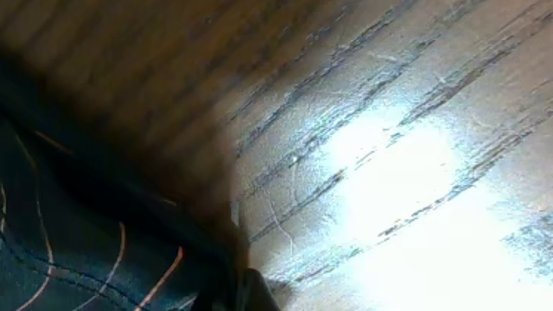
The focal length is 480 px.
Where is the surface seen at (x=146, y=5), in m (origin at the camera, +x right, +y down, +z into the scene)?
(-0.020, -0.023, 0.071)

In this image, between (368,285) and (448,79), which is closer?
(448,79)

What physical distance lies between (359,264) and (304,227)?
1.5cm

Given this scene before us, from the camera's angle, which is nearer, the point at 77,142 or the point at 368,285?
the point at 77,142

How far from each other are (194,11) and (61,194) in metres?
0.04

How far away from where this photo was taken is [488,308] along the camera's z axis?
0.11m

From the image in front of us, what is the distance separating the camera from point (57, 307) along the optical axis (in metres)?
0.10

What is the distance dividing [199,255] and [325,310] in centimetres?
3.1

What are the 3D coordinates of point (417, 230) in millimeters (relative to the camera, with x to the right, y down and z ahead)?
(27, 15, 98)

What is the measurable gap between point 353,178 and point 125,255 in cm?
4.7

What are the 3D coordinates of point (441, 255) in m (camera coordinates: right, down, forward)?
(0.033, 0.020, 0.101)

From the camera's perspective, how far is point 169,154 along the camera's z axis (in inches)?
3.33

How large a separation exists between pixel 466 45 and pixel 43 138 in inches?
2.85

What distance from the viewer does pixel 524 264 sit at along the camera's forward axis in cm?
10.4

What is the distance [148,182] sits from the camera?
87mm

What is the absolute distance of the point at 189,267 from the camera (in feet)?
0.32

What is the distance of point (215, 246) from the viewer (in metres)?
0.10

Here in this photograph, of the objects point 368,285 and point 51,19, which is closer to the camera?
point 51,19

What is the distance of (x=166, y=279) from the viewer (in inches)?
3.88

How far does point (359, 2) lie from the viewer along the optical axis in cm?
7.3

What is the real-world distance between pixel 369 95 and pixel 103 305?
7.1 centimetres
